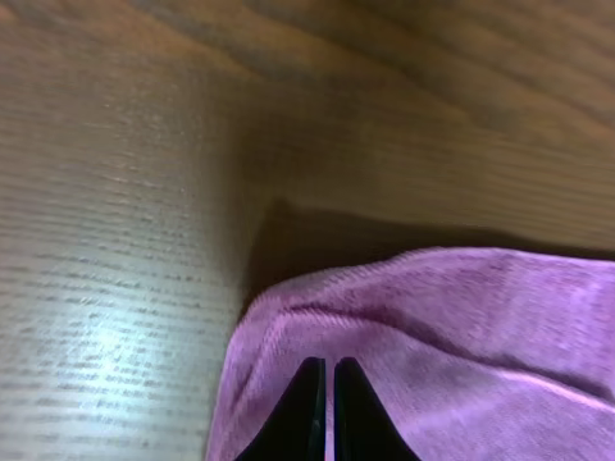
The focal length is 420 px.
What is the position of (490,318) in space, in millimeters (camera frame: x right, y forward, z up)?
(77, 172, -37)

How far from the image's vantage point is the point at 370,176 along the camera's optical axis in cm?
16.0

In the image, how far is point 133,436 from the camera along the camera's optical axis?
159mm

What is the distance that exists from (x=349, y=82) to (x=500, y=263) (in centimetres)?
9.5

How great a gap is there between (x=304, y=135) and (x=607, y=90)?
5.31 inches

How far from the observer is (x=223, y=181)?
0.151m

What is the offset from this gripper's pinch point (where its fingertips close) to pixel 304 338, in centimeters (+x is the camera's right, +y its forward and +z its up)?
(-0.5, 6.1, -0.7)

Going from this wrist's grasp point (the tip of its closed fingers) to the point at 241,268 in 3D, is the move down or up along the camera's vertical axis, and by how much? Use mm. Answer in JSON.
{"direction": "up", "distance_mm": 20}

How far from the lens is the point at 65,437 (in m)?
0.154

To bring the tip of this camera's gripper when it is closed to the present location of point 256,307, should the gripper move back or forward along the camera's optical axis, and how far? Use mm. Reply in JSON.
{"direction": "forward", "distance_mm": 59}

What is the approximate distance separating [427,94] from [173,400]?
5.99 inches

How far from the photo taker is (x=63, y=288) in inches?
5.79

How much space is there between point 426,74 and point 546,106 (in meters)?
0.056

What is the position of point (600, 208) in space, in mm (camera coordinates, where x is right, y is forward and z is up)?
(132, 180, 10)

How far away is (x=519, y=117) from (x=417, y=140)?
1.83 inches

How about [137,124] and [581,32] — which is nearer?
[137,124]

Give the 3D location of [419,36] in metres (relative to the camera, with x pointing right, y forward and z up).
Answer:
(0.043, 0.156, 0.074)

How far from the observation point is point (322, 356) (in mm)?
158

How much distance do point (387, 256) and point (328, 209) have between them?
0.031m

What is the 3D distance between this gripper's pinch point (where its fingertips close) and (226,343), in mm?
74

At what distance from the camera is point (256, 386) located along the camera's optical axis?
15.5 centimetres

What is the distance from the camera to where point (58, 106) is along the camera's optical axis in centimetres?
13.9

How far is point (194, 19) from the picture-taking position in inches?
5.59

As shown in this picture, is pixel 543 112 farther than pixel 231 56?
Yes
